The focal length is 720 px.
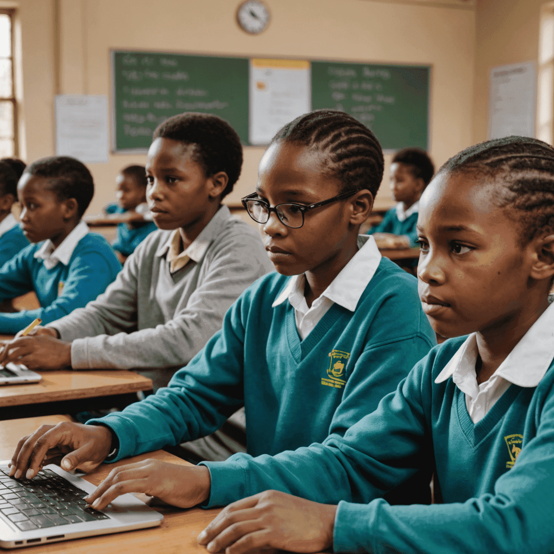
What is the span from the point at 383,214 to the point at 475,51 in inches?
80.8

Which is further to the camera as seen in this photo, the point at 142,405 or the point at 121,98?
the point at 121,98

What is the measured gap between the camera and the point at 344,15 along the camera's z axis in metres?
6.65

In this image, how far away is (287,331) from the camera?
4.27 feet

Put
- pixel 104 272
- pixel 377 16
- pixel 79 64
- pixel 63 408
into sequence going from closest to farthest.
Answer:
pixel 63 408 < pixel 104 272 < pixel 79 64 < pixel 377 16

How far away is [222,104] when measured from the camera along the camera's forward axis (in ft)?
20.6

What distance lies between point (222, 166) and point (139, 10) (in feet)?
14.3

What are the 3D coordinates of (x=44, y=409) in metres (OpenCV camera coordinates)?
(-0.52, 0.30, 1.62)

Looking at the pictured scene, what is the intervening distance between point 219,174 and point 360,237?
31.3 inches

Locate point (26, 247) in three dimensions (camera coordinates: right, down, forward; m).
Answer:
(-1.04, -0.12, 2.99)

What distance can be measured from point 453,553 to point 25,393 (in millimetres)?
1054

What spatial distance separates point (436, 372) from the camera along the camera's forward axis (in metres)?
0.99

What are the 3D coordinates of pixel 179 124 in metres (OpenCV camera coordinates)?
(-0.27, -0.43, 2.03)

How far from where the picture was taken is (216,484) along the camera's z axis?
3.12ft

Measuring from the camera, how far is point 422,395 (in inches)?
39.4

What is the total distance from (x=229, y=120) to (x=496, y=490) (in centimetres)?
577

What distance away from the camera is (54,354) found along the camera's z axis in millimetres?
1764

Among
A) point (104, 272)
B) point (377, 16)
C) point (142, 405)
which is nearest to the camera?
point (142, 405)

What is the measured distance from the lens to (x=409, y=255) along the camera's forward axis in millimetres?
4277

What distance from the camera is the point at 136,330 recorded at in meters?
2.23

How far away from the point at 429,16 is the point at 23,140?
4.00 m

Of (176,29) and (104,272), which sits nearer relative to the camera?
(104,272)

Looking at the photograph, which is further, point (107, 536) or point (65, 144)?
point (65, 144)
